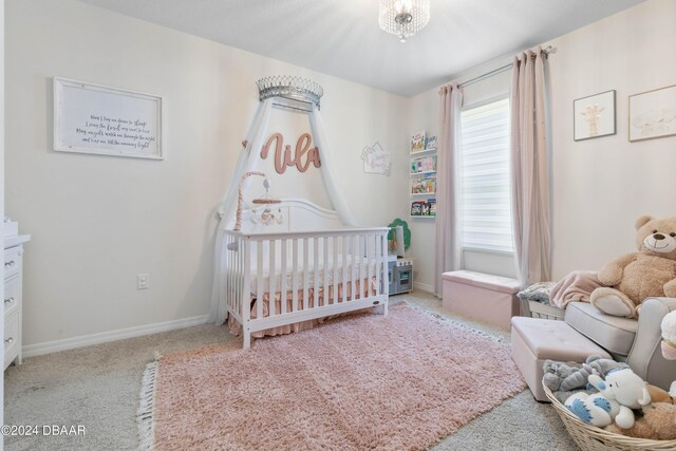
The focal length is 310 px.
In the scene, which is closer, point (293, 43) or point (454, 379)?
point (454, 379)

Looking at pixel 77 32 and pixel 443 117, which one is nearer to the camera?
pixel 77 32

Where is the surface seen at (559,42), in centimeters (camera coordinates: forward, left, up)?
(258, -182, 150)

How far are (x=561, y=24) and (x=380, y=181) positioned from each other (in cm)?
211

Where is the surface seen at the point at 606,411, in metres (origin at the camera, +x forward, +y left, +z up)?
(1.17, -1.00, -0.69)

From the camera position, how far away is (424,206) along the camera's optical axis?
3.77 m

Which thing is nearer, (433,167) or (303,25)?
(303,25)

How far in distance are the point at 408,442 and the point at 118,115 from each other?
2755 millimetres

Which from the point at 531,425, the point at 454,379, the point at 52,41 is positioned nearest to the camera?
the point at 531,425

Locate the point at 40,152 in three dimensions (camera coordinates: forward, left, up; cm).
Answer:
(210, 199, 49)

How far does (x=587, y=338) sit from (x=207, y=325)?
261 cm

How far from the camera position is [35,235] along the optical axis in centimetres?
208

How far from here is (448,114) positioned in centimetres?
331

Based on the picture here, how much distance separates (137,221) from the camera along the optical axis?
2412mm

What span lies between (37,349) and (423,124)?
4.03 meters

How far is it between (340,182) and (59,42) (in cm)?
251

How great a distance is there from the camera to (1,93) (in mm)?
813

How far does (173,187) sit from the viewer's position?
8.36 ft

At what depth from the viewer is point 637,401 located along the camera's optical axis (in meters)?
1.16

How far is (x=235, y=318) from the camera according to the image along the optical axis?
7.91 feet

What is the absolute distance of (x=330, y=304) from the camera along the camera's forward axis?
2594mm

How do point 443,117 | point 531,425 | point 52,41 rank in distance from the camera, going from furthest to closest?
point 443,117, point 52,41, point 531,425

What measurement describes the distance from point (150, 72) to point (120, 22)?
1.20 ft
